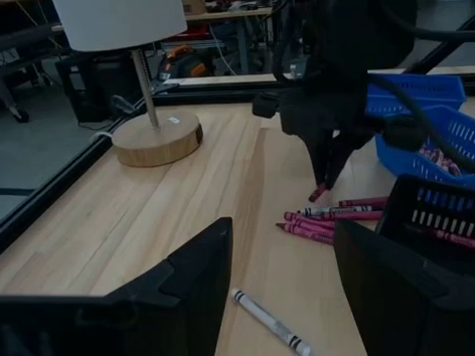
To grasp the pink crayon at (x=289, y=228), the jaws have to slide right.
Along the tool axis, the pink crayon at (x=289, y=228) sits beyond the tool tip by 0.21 m.
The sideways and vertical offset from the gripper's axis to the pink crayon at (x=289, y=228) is 0.02 m right and 0.11 m down.
